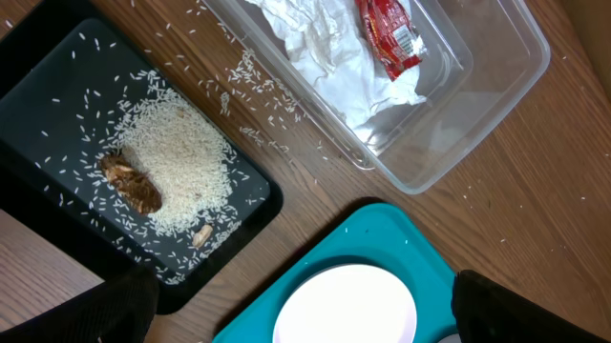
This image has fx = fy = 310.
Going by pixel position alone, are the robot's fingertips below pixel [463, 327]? No.
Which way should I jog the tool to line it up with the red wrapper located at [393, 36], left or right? Right, no doubt.
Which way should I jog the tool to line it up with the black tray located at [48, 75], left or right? Left, no doubt.
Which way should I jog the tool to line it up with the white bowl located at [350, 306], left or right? Right, no doubt.
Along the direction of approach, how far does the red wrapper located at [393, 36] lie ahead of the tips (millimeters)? That'd be 281 mm.
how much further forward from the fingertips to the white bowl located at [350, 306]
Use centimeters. I'd say 21.0 cm.
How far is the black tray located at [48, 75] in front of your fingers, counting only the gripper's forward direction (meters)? 0.225 m forward.
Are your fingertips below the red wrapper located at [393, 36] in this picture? Yes.
